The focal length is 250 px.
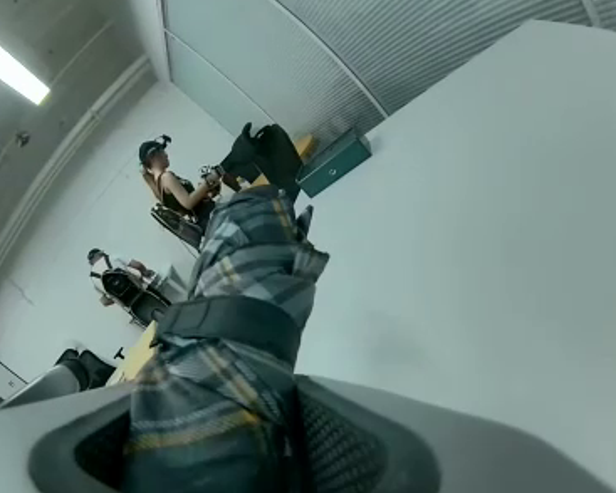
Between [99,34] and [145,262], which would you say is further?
[145,262]

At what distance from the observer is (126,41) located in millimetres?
1927

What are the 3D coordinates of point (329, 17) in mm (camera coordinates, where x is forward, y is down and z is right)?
(981, -1063, 167)

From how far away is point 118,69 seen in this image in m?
2.25

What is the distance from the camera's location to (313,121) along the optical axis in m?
1.80

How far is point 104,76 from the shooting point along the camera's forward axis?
7.014ft

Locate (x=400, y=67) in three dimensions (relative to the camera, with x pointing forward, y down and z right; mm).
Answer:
(1051, -805, 464)

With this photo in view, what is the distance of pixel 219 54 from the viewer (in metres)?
1.62

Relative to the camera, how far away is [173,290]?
274.7 centimetres

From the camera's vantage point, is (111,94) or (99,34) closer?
(99,34)

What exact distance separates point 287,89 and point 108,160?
2.36 meters

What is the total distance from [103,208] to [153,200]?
2.163 ft

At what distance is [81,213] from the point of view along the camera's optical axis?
227.6cm

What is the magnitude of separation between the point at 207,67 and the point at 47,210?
2.62 m

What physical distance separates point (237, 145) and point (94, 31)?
2.91 m

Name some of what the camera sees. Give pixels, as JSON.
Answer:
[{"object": "plaid folded umbrella", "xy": [224, 312]}]

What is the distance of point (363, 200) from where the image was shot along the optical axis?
0.60m
